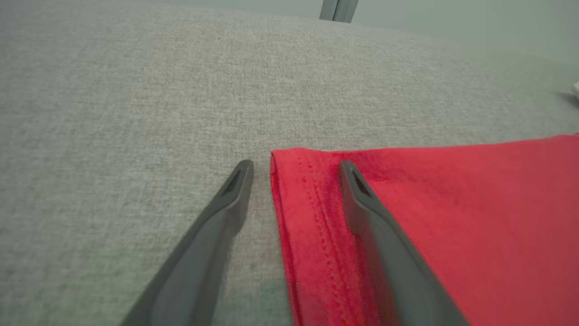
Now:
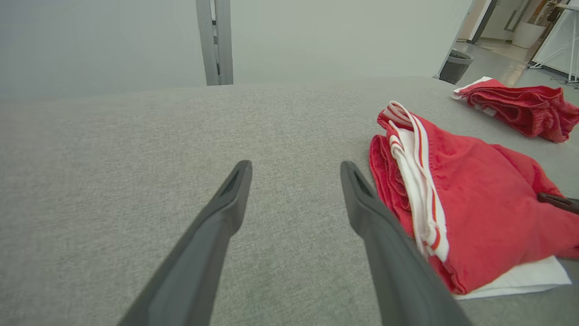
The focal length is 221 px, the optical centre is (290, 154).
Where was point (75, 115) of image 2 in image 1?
[212, 39]
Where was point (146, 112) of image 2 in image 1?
[327, 60]
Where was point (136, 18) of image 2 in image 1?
out of view
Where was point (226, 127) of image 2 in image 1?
[478, 129]
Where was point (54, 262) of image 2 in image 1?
out of view
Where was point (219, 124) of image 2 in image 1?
[461, 118]
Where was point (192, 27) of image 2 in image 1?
out of view
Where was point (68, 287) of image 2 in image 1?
out of view
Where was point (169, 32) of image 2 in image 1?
out of view
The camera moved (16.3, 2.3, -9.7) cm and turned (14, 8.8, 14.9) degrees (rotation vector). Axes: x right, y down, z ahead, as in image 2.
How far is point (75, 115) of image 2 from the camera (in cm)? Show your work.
Same point in image 1: (212, 39)
Lens distortion: too large to triangulate
Depth ≈ 24.8 cm
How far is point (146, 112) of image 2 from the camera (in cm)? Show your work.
Same point in image 1: (327, 60)
Lens distortion: small
Corrected for the turn = (327, 60) rotated by (-14, -8.8, -14.9) degrees = (275, 117)
Disparity in x = 275 - 146 = 129 px
Pixels from centre = 275 - 290 = -15 px
Depth = (focal length · move right - pixels from centre · move ahead) / disparity = (221 · 16.3 - (-15) · (-9.7)) / 129 = (3602.3 - 145.5) / 129 = 3456.8 / 129 = 26.8 cm
